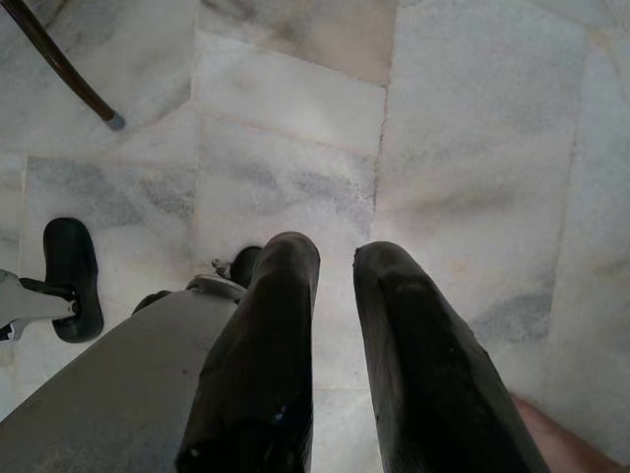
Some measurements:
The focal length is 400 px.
Given 90 cm, is the marble floor seen at (472, 147) nearer the camera than that?
[a] Yes [b] No
[a]
How far does the camera sit from the surface at (161, 49)?
[a] 42.9 cm [b] 62.2 cm
[b]
Depth of the surface at (199, 82) minus depth of the surface at (445, 303)?
[a] 100.9 cm [b] 55.7 cm
[b]
How far do you reckon the marble floor seen at (472, 147) is from the surface at (199, 82)?
[a] 45.3 cm [b] 65.7 cm
[a]
